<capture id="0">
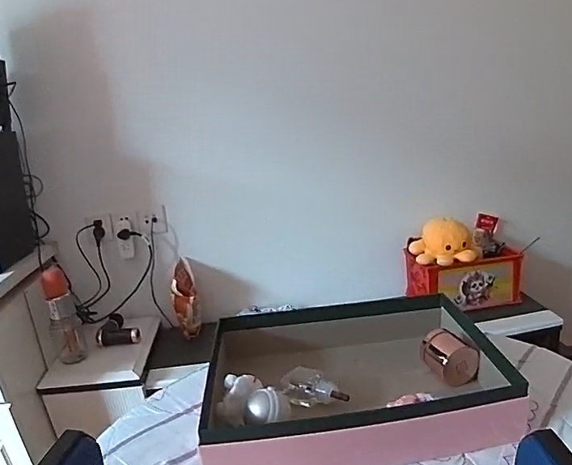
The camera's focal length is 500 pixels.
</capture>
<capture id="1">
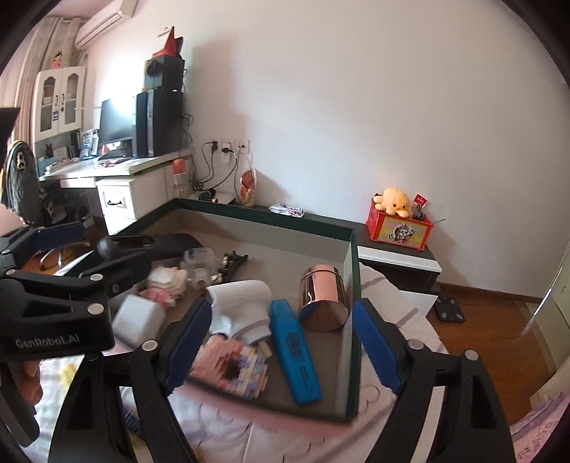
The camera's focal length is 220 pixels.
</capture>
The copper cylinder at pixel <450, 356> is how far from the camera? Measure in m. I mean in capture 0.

0.47 m

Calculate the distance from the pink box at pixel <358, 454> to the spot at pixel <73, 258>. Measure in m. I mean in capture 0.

1.32 m

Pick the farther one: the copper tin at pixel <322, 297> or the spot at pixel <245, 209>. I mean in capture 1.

the spot at pixel <245, 209>

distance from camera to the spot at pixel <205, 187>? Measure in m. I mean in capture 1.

1.30 m

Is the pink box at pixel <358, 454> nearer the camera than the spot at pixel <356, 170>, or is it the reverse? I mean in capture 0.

the pink box at pixel <358, 454>

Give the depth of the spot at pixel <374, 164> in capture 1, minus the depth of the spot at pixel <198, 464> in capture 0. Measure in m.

0.66 m

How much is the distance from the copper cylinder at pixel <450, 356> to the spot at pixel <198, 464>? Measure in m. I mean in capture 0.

0.27 m

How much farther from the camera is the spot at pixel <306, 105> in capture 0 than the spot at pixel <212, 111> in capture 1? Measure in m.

0.39 m

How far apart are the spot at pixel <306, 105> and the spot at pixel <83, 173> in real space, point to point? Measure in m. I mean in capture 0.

0.71 m

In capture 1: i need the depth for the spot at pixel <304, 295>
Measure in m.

0.20 m

